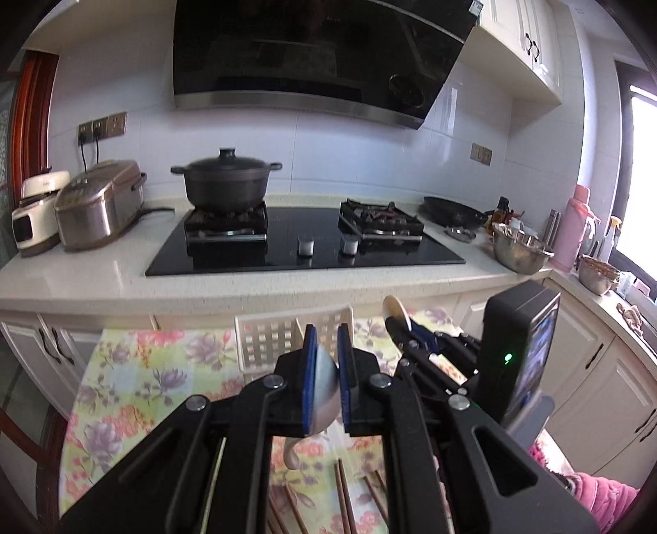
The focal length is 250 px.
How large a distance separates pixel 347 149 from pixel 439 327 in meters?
0.732

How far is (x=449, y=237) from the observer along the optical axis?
843mm

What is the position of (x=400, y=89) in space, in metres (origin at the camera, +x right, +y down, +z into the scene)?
(0.254, -0.624, 0.685)

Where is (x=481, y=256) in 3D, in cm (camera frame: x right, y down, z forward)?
(50.1, -4.5, 71.4)

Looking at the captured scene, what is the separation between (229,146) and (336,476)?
3.158 feet

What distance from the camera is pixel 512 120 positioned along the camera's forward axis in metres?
0.988

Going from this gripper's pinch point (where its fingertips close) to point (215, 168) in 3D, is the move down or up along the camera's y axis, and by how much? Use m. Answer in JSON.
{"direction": "up", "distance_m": 0.266}

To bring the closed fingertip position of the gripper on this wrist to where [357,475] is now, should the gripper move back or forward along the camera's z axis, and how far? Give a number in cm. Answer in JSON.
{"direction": "forward", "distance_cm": 11.4}

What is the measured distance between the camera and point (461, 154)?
41.12 inches

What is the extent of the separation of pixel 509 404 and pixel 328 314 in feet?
0.820

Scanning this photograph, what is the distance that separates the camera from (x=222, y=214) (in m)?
0.576

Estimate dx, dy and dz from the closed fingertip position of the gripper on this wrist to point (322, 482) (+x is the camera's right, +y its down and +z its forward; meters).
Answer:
(-0.005, 0.229, 0.102)

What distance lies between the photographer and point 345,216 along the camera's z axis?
793mm

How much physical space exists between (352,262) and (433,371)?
1.313 feet

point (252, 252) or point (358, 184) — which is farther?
point (358, 184)

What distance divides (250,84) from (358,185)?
1.927ft

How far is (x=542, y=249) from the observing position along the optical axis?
2.147 feet

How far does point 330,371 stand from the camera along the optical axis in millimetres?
114

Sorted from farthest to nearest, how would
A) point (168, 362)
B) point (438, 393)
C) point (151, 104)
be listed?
point (151, 104)
point (168, 362)
point (438, 393)

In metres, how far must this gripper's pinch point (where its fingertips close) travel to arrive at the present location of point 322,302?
0.334

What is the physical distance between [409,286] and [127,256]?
65.6 centimetres

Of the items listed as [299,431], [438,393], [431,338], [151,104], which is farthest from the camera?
[151,104]

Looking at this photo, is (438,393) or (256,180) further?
(256,180)

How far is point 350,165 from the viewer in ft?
3.117

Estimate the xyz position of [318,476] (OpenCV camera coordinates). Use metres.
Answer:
(-0.011, 0.258, 0.241)

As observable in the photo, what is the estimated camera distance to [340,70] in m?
0.607

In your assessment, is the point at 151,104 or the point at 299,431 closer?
the point at 299,431
